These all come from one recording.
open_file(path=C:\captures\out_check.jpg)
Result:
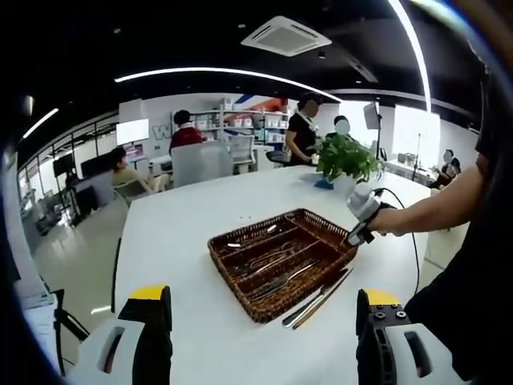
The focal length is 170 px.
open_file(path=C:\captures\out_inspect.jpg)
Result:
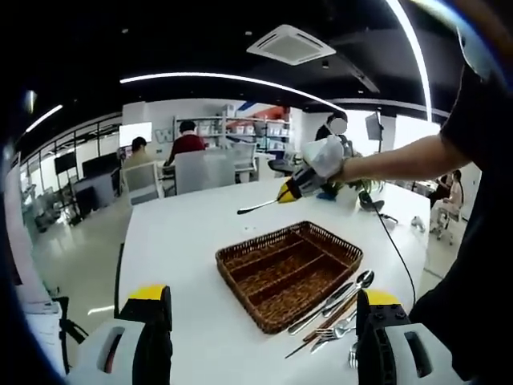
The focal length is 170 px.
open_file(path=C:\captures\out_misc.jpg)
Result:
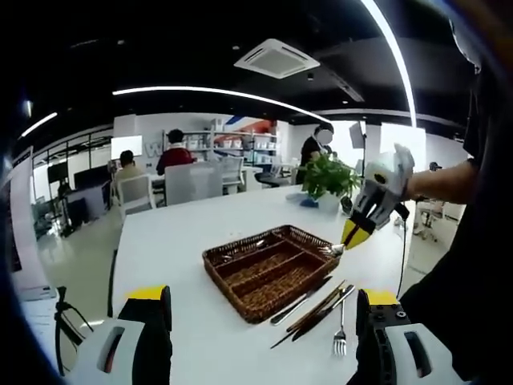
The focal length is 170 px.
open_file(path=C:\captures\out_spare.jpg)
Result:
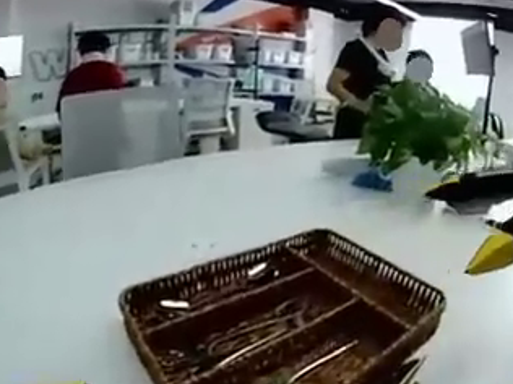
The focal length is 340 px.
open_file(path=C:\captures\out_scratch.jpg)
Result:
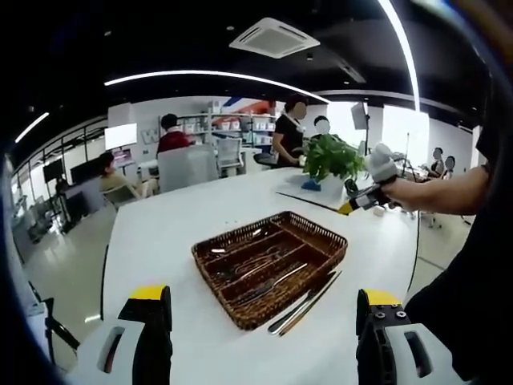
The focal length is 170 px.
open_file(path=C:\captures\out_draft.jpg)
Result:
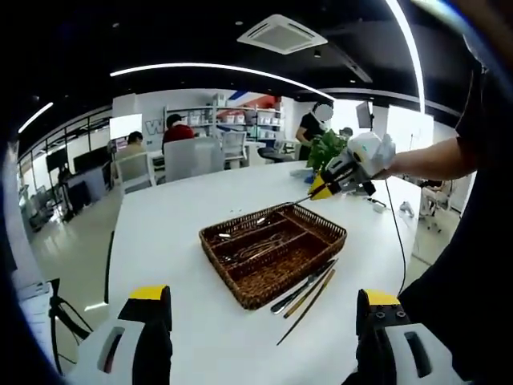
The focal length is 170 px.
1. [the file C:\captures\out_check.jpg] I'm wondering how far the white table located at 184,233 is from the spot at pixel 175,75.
I'd say 16.4 ft.
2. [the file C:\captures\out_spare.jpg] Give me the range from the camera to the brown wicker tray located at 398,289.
The camera is 1.5 ft from the brown wicker tray located at 398,289.
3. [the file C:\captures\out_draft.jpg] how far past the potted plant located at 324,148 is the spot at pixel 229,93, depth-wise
13.0 ft farther.
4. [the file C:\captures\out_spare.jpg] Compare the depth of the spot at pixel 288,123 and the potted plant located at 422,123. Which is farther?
The spot at pixel 288,123 is the farther one.
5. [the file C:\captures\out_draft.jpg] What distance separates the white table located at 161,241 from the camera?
Roughly 1.5 ft from the viewpoint.
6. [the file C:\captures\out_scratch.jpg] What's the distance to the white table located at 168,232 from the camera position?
I'd say 1.7 ft.
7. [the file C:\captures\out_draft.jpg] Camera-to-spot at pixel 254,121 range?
The depth is 12.7 ft.
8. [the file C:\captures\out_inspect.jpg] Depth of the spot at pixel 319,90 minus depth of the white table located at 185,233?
The spot at pixel 319,90 sits 11.5 ft further back.
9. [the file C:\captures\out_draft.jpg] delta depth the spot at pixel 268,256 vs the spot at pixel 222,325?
Roughly 0.4 ft.
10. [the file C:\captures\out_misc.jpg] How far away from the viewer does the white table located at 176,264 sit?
Somewhere near 1.5 ft.
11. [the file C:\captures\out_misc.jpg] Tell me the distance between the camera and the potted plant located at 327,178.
The camera is 2.8 ft from the potted plant located at 327,178.
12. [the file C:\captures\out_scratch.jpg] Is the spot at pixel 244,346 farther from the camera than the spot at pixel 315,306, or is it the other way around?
Probably the spot at pixel 315,306.
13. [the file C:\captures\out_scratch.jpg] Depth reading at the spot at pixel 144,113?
Somewhere near 12.2 ft.
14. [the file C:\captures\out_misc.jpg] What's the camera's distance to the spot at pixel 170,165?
Roughly 6.2 ft from the viewpoint.
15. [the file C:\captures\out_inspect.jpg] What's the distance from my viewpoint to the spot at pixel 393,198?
The depth is 3.5 ft.
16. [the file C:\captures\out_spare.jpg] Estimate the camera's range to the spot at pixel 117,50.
I'd estimate 16.0 ft.
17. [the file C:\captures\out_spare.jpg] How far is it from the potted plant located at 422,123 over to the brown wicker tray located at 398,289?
Best guess: 1.5 ft.
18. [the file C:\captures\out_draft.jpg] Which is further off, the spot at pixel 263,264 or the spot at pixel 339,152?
The spot at pixel 339,152, it's more distant.
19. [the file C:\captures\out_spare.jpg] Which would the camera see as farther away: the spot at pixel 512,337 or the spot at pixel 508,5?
My answer is the spot at pixel 508,5.
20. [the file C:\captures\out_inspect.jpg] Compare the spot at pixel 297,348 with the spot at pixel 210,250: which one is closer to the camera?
That would be the spot at pixel 297,348.
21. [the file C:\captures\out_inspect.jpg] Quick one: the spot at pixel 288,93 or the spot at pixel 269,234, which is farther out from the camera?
Probably the spot at pixel 288,93.
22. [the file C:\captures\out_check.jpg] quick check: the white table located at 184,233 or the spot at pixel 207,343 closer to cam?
The spot at pixel 207,343 is in front.
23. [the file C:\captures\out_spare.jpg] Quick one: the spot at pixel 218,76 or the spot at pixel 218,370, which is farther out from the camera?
The spot at pixel 218,76 is the farther one.
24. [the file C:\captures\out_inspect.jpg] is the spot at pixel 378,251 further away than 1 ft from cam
Yes.
